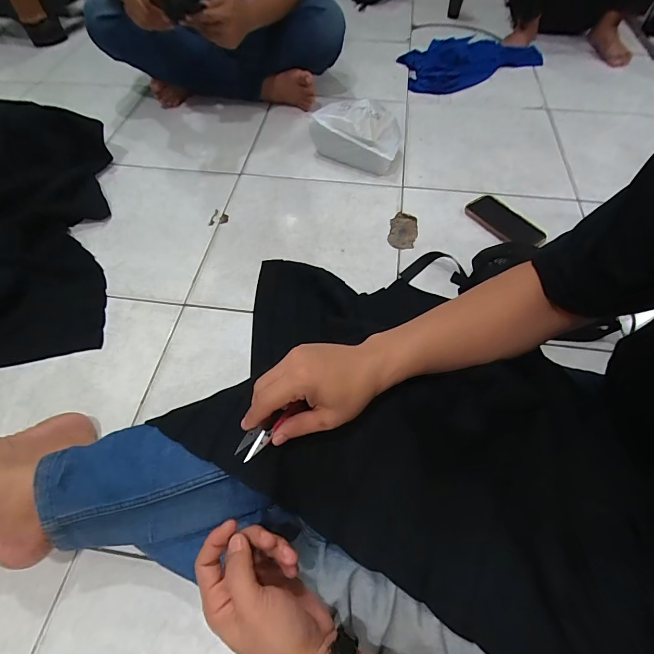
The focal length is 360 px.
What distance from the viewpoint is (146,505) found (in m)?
0.40

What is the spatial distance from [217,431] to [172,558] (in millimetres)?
151

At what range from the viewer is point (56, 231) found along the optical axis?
744 mm

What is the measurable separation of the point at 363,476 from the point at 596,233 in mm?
333

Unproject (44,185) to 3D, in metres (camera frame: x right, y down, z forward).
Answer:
(-0.596, -0.298, 0.768)

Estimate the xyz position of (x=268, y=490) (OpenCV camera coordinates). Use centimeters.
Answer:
(-6.0, 16.6, 37.1)

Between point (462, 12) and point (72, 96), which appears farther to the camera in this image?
point (462, 12)

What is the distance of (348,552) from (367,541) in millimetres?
22

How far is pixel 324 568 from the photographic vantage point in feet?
1.14

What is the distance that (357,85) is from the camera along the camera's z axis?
1047mm

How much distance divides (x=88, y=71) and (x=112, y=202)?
566 millimetres

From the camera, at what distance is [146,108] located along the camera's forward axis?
100.3cm

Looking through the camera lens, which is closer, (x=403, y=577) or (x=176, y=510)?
(x=403, y=577)

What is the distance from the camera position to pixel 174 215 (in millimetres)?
809

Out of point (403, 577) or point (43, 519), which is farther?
point (43, 519)

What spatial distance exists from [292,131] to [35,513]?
0.89m

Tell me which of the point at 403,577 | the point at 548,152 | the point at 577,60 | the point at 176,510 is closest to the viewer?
the point at 403,577

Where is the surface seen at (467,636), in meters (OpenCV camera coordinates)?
(0.122, 0.267, 0.315)

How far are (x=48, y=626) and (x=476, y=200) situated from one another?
99.3 cm

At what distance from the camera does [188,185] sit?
854 millimetres

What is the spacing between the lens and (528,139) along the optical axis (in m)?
0.94

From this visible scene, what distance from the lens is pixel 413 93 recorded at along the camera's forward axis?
1.05 metres

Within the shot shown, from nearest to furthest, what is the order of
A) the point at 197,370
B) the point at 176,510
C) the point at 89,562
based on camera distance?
1. the point at 176,510
2. the point at 89,562
3. the point at 197,370
